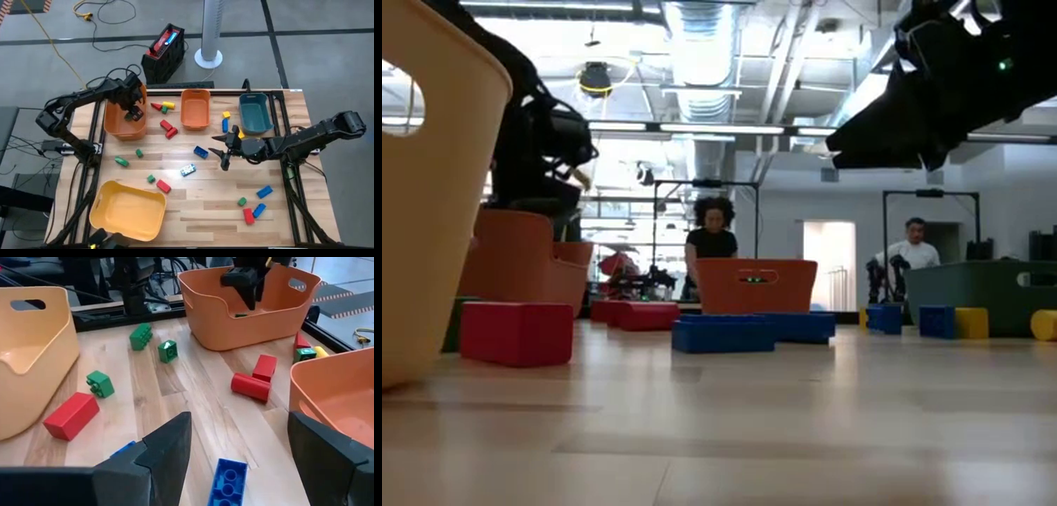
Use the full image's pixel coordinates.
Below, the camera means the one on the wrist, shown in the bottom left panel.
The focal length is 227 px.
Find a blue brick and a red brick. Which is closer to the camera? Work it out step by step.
Blue brick: pixel (226, 485), depth ≈ 22.9 cm
Red brick: pixel (73, 415), depth ≈ 29.2 cm
Compare the depths: 22.9 < 29.2
Closer: blue brick
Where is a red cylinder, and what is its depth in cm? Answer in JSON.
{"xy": [250, 387], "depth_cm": 35.0}
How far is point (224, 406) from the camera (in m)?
0.347
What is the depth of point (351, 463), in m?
0.061
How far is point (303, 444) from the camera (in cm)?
8.8
